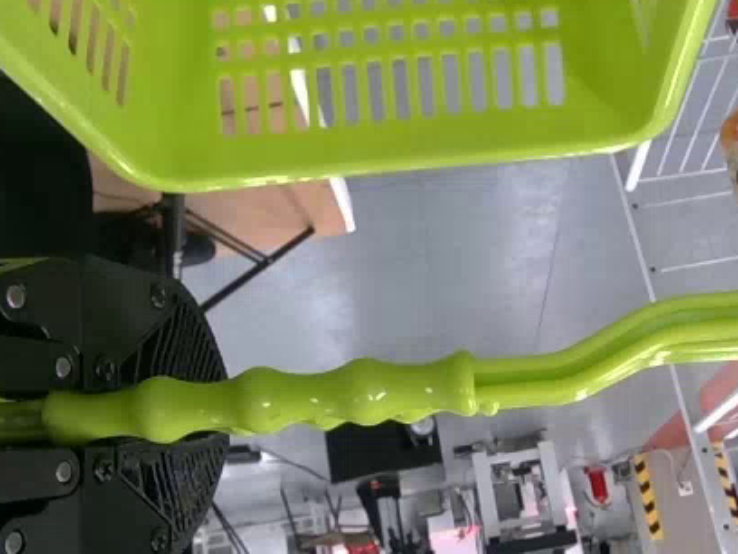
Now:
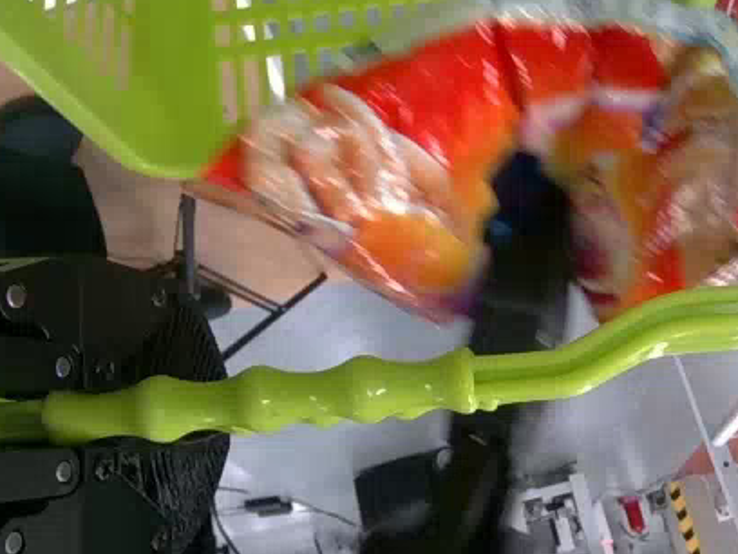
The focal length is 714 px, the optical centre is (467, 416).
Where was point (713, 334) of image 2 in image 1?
moved
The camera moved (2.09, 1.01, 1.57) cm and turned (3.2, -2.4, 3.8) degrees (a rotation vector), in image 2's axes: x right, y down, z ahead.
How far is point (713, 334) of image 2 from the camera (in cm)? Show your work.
Match in image 1: it moved, so can't triangulate
Estimated depth ≈ 15.6 cm
